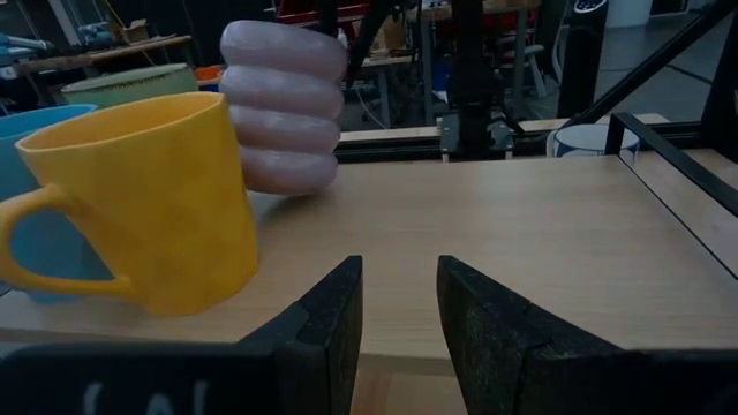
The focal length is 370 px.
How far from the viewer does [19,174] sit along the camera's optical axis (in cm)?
20.2

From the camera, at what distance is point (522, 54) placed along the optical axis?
7.942 ft

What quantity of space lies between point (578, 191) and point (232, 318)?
22.5 cm

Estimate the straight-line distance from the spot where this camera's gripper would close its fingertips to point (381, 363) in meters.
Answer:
0.07

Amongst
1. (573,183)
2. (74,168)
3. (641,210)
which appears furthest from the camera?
(573,183)

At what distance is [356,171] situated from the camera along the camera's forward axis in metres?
0.31

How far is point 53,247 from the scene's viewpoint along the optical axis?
198 millimetres

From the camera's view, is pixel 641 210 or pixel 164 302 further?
pixel 641 210

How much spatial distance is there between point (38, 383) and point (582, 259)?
0.667 feet

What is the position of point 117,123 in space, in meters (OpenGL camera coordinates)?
(-0.139, 0.047, -0.202)

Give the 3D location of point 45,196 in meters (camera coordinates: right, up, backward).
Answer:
(-0.129, 0.006, -0.146)

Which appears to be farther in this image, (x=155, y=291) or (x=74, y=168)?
(x=155, y=291)

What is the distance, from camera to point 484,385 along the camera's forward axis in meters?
0.07

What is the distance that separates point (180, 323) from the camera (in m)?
0.19

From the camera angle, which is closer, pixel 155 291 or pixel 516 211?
pixel 155 291

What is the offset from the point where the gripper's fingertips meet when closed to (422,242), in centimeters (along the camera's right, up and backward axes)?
(1.9, 0.1, -10.2)

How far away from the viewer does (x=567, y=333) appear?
0.204ft

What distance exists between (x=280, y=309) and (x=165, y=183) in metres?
0.08

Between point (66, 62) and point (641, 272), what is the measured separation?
13.934 feet

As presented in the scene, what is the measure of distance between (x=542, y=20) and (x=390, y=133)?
2.39m

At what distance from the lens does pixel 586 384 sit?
1.78 inches

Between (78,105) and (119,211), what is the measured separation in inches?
4.78

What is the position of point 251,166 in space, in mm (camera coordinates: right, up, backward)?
(-77, 29, -241)

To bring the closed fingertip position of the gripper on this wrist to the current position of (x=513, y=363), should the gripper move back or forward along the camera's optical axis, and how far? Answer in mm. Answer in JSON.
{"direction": "back", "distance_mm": 47}

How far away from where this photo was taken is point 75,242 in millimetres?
203

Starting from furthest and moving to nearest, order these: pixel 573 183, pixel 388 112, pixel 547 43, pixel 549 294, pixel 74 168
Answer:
pixel 388 112 → pixel 547 43 → pixel 573 183 → pixel 549 294 → pixel 74 168

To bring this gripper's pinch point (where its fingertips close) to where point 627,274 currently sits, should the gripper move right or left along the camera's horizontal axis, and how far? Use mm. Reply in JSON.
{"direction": "right", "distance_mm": 109}
